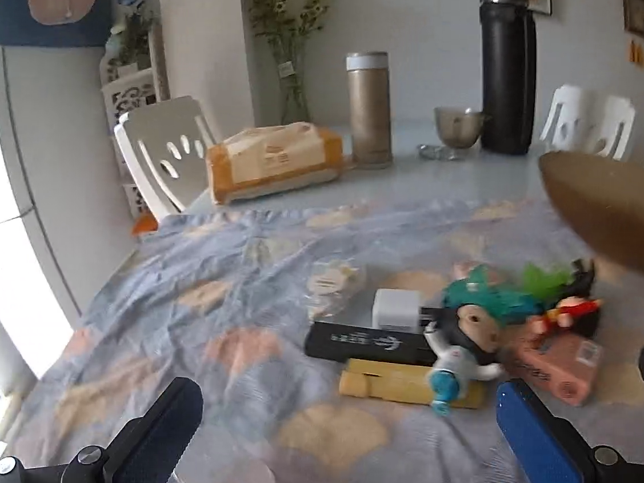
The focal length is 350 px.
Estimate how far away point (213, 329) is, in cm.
24.7
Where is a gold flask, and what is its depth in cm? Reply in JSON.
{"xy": [368, 109], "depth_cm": 51.6}
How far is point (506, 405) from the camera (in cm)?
10.2
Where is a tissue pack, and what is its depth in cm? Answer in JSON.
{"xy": [272, 166], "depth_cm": 46.6}
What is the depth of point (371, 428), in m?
0.174
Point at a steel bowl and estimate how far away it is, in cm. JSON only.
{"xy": [456, 126], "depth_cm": 63.8}
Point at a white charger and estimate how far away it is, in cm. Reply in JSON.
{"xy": [394, 310], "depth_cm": 21.8}
